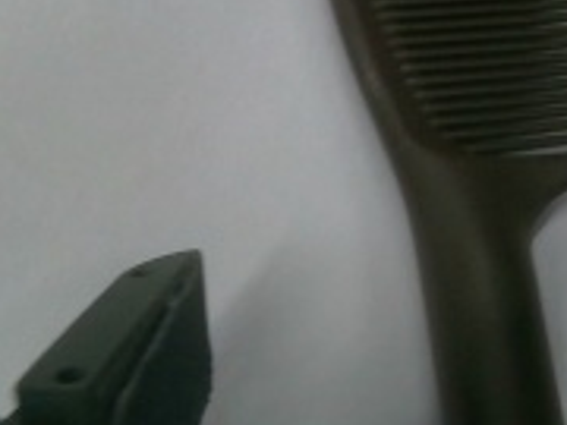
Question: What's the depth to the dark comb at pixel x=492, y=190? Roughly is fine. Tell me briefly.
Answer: About 4 inches.

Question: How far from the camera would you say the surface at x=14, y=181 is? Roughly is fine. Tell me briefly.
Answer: 5 inches from the camera.

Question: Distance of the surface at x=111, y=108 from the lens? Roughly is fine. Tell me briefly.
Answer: Around 5 inches.

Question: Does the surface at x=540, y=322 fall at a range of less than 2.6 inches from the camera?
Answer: no

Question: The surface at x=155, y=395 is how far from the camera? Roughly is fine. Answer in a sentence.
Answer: That's 3 inches.

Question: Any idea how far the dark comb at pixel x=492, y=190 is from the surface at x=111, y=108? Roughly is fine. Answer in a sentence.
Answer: I'd say 3 inches.

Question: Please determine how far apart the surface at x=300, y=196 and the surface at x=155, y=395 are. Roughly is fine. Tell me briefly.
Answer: approx 2 inches

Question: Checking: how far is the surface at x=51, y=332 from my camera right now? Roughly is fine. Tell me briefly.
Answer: Depth: 5 inches.

